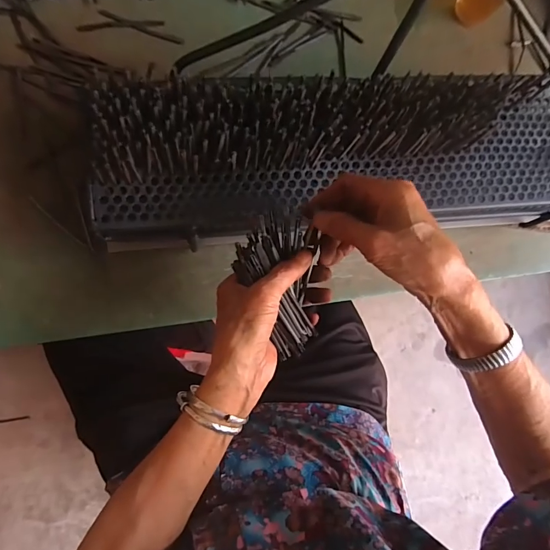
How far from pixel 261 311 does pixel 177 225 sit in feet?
0.460

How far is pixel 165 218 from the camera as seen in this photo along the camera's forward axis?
37.5 cm

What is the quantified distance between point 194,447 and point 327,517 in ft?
0.391

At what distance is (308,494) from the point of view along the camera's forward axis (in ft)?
1.003

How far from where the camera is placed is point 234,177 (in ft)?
1.292

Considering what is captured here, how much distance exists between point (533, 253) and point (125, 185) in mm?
537

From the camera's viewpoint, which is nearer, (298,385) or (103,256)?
(103,256)

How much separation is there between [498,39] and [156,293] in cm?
57.0

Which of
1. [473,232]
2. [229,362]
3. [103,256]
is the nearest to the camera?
[229,362]

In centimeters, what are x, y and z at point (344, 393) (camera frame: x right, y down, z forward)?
(9.9, 17.1, 52.0)

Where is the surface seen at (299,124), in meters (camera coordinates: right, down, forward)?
(0.023, -0.137, 0.376)

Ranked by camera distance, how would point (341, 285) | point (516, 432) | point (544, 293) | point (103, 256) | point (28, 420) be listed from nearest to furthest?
point (516, 432) < point (103, 256) < point (341, 285) < point (28, 420) < point (544, 293)

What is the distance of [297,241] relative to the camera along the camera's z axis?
347mm

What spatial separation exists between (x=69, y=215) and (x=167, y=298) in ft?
0.469

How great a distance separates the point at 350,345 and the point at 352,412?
103 millimetres

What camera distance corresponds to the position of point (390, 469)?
423 mm

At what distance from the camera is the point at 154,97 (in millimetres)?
356

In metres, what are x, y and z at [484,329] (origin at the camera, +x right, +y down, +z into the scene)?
(0.168, 0.046, 0.304)

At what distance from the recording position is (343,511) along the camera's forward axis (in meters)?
0.278

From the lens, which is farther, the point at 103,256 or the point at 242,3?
the point at 242,3

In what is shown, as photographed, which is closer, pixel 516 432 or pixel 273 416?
pixel 516 432

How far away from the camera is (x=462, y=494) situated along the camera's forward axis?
1114mm

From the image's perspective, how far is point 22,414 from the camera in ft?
3.019
